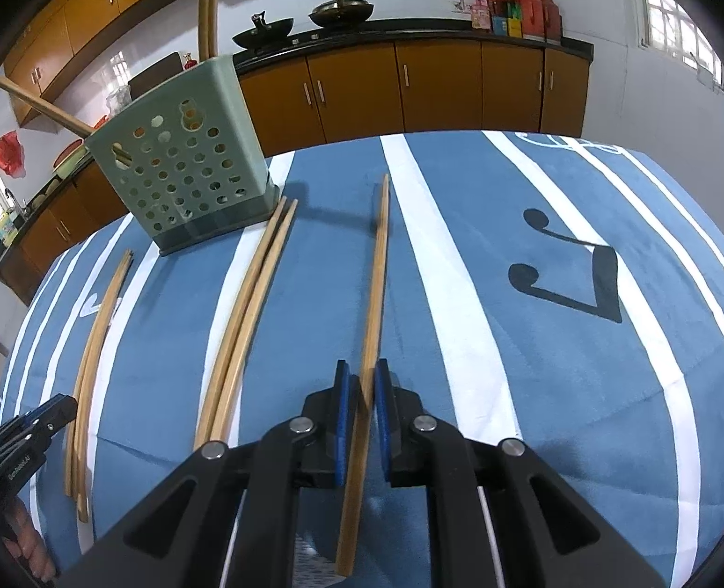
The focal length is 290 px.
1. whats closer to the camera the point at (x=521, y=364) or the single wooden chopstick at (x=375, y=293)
The point at (x=521, y=364)
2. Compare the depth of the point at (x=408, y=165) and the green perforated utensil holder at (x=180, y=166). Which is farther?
The point at (x=408, y=165)
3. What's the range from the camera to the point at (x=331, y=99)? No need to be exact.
1072 mm
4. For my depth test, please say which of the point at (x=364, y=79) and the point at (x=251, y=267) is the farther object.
The point at (x=364, y=79)
